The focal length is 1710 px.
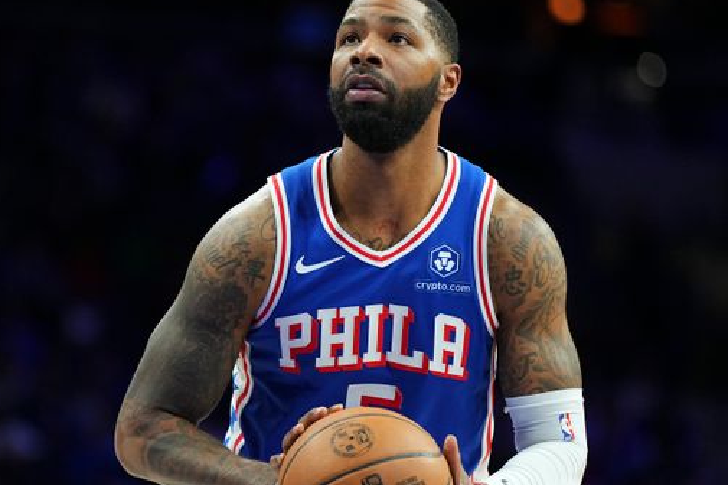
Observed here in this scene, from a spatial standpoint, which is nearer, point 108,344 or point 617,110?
point 108,344

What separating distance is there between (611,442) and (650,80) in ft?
13.7

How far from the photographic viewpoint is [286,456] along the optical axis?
14.1 ft

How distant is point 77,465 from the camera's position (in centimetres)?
1336

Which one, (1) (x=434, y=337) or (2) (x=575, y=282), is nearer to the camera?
(1) (x=434, y=337)

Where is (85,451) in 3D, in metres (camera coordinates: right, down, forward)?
(-2.21, 1.65, 13.46)

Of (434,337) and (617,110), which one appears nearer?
(434,337)

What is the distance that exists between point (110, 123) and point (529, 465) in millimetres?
12628

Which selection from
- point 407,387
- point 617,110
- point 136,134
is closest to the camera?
point 407,387

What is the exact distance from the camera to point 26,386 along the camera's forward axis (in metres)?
13.7

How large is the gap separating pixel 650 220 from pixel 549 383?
49.1 feet

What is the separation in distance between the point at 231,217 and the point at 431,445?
983 millimetres

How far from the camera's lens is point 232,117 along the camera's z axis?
56.3 ft

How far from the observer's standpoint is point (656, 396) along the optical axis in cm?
1616

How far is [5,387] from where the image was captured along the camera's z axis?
1358cm

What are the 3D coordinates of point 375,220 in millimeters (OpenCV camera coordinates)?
(33, -64, 4902)

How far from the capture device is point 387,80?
4752mm

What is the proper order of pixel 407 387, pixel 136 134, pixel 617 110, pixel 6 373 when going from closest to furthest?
pixel 407 387 → pixel 6 373 → pixel 136 134 → pixel 617 110

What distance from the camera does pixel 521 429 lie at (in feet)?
16.0

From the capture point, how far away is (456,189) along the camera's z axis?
4975 mm

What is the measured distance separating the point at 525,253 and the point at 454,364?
0.38m

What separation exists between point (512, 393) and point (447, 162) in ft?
2.34

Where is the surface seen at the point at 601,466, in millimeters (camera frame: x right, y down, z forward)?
(2116, 1994, 15217)
